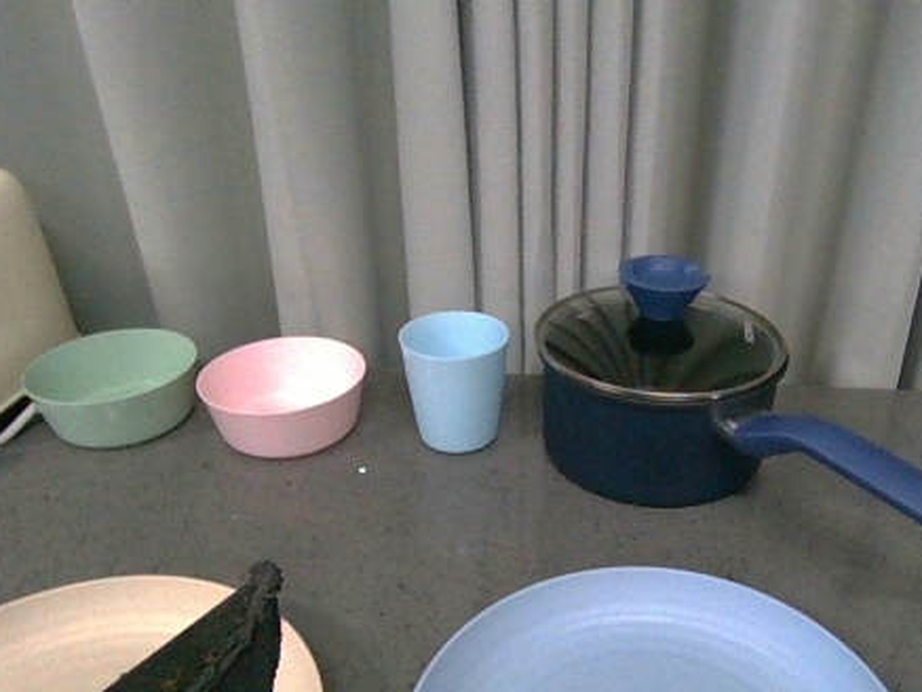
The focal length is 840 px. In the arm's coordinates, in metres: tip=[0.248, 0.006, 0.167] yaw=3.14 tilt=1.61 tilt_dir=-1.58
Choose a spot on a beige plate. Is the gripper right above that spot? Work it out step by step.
Beige plate: pixel (1, 678)
Spot straight below the gripper: below the image
Error right in the image ≈ -0.278 m
Error up in the image ≈ 0.221 m
Image right, in the arm's axes = (cos(yaw), sin(yaw)) = (cos(3.14), sin(3.14)) = (-1.000, 0.002)
Image up, in the arm's axes = (-sin(yaw), cos(yaw)) = (-0.002, -1.000)
Move = error right × image right + error up × image up = -0.278 × (-1.000, 0.002) + 0.221 × (-0.002, -1.000) = (0.278, -0.222) m
New position = tip + move = (0.248, 0.006) + (0.278, -0.222) = (0.526, -0.216) m
Length of the move = √(0.278² + (-0.222)²) = 0.356 m
Lined up (within 0.02 m)? 0.356 ≥ 0.02, so no
